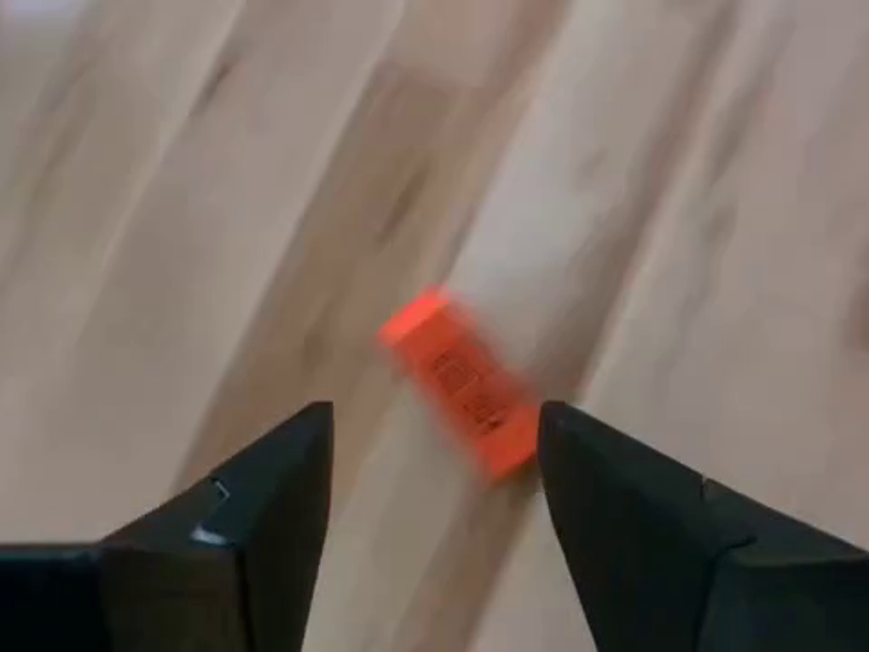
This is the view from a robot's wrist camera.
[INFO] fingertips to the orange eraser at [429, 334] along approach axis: 1.8 in
